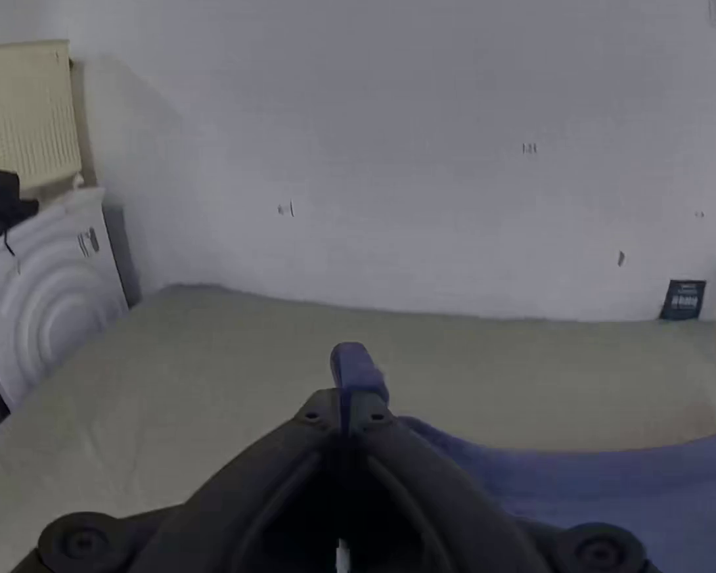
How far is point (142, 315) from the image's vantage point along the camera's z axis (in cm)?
95.2

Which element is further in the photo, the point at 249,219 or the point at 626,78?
the point at 249,219

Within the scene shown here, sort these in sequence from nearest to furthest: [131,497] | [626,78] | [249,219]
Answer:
[131,497], [626,78], [249,219]

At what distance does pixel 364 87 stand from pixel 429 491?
0.905m

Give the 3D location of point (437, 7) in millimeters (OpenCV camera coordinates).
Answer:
(193, -640, 687)

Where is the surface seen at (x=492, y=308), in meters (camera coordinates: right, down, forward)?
(0.388, 0.070, 1.037)

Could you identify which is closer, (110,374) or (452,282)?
(110,374)

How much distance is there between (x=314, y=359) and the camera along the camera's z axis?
2.781 feet

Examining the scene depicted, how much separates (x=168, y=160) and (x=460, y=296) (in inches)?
37.53

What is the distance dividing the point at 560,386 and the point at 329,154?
2.586 feet

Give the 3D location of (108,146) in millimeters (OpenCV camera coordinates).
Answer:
(-826, -438, 987)

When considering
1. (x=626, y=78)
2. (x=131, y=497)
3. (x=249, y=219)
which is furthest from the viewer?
(x=249, y=219)

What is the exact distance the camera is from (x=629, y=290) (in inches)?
37.15

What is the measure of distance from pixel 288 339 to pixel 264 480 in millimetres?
862

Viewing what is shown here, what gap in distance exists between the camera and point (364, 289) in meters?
1.071

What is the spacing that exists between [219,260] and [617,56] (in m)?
1.272

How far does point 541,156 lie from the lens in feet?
2.686

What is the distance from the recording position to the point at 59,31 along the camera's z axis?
79.7cm

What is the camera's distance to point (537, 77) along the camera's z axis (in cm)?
72.8

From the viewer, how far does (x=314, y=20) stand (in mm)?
742

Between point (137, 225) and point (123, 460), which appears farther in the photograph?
point (137, 225)

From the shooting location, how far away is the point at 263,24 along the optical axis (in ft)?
2.494

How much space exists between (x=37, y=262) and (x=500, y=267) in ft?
4.101
